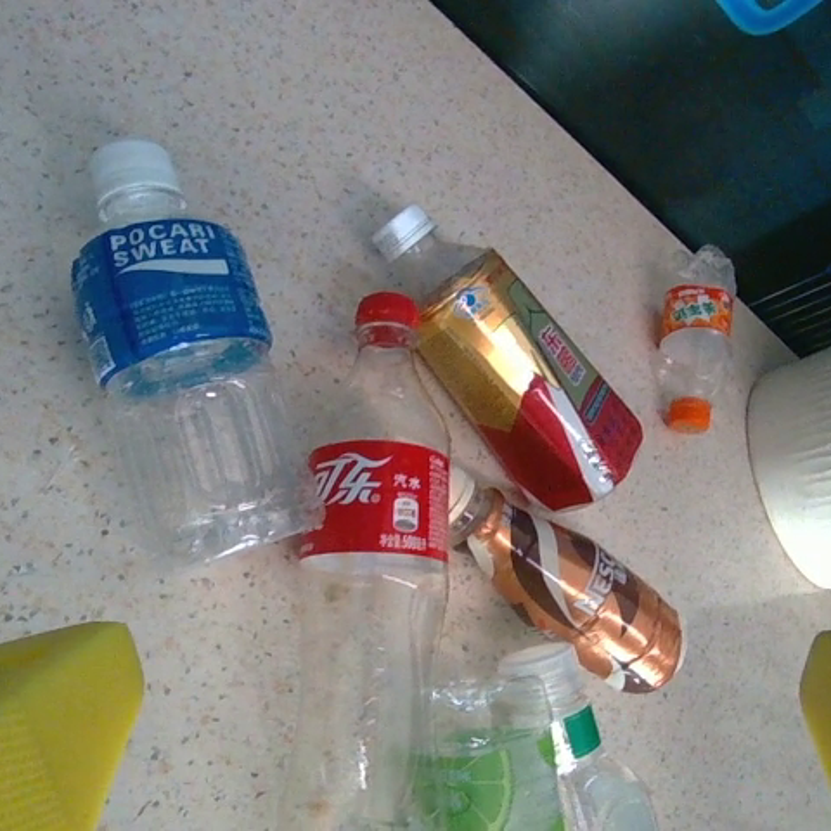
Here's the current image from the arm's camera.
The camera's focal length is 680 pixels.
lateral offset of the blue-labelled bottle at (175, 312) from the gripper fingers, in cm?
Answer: 9.9 centimetres left.
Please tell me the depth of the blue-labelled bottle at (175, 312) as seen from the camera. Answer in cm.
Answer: About 22.5 centimetres.
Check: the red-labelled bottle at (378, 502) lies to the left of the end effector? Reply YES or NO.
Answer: YES.
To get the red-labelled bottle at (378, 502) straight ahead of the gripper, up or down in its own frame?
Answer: Down.
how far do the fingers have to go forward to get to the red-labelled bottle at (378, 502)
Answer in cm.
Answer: About 14.9 centimetres.
